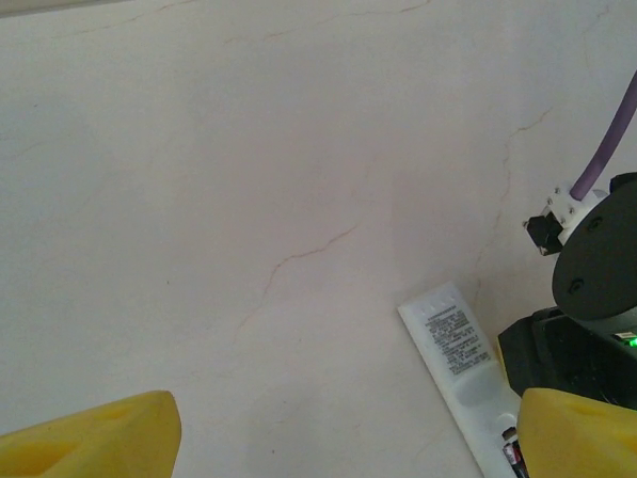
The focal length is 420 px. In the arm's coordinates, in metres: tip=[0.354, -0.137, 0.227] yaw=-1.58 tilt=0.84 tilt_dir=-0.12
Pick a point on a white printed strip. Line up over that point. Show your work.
White printed strip: at (451, 341)
Spot straight below the gripper: (314, 420)
Offset right in the image ≈ 0.096 m
Offset up in the image ≈ 0.051 m
Image right, in the arm's axes = (cos(yaw), sin(yaw)) = (cos(-1.58), sin(-1.58)) = (-0.009, -1.000)
Image up, in the arm's axes = (-sin(yaw), cos(yaw)) = (1.000, -0.009)
Move = offset right × image right + offset up × image up = 0.096 × (-0.009, -1.000) + 0.051 × (1.000, -0.009) = (0.050, -0.096) m
Goal = tip + move = (0.354, -0.137) + (0.050, -0.096) = (0.404, -0.233) m
Length of the move = √(0.050² + (-0.096)²) = 0.108 m
Lined up before the move (within 0.02 m)? 0.108 ≥ 0.02, so no
